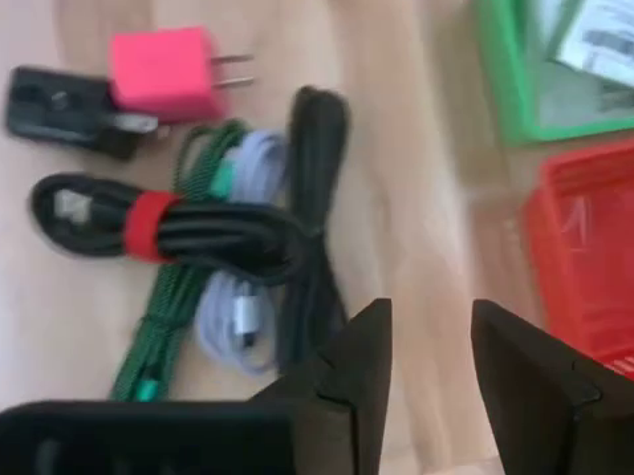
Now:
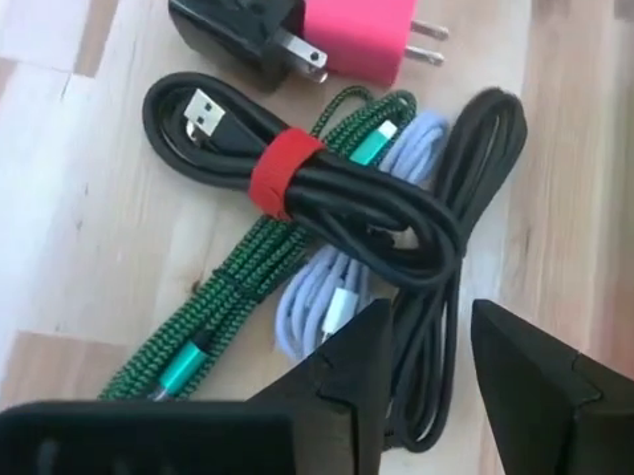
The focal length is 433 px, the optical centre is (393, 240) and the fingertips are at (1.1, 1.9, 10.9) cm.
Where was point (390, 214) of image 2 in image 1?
[243, 235]
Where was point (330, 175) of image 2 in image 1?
[186, 221]
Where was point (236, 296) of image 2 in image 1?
[165, 330]
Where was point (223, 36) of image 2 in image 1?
[59, 139]
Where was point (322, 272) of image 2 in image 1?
[221, 289]
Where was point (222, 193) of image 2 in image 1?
[123, 259]
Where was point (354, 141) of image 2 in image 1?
[209, 176]
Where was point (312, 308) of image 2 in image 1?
[223, 319]
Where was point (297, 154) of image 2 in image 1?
[153, 214]
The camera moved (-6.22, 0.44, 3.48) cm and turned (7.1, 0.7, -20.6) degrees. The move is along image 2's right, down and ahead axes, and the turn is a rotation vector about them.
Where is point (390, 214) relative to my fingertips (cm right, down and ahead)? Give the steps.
Match in image 1: (243, 235)
Lens distortion: small
Corrected for the turn = (243, 235) rotated by (-7.1, -0.7, 20.6) degrees = (239, 234)
Parallax in x = 239 - 390 = -151 px
Pixels from centre = 239 - 393 = -154 px
Depth = (focal length × move right - pixels from centre × move ahead) / parallax = (433 × (-6.22) - (-154) × 3.48) / (-151) = (-2693.26 - (-535.92)) / (-151) = -2157.34 / (-151) = 14.3 cm
Right of the camera = (x - centre x) × depth / focal length = (390 - 393) × 14.3 / 433 = -0.1 cm
Down from the camera = (y - centre y) × depth / focal length = (214 - 240) × 14.3 / 433 = -0.9 cm
From the fingertips = (right, down, depth) - fingertips = (-0.1, -0.9, 14.3) - (1.1, 1.9, 10.9) = (-1.2, -2.8, 3.4) cm
Would closing now pinch that exact spot? no
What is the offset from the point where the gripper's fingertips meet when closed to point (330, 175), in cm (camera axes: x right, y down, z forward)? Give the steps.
Match in image 1: (186, 221)
Lens distortion: small
Corrected for the turn = (186, 221) rotated by (-7.1, -0.7, 20.6) degrees = (192, 201)
Parallax in x = 192 - 330 = -138 px
Pixels from centre = 192 - 393 = -201 px
Depth = (focal length × move right - pixels from centre × move ahead) / parallax = (433 × (-6.22) - (-201) × 3.48) / (-138) = (-2693.26 - (-699.48)) / (-138) = -1993.78 / (-138) = 14.4 cm
Right of the camera = (x - centre x) × depth / focal length = (330 - 393) × 14.4 / 433 = -2.1 cm
Down from the camera = (y - centre y) × depth / focal length = (175 - 240) × 14.4 / 433 = -2.2 cm
From the fingertips = (right, down, depth) - fingertips = (-2.1, -2.2, 14.4) - (1.1, 1.9, 10.9) = (-3.2, -4.1, 3.5) cm
Would closing now pinch that exact spot? no
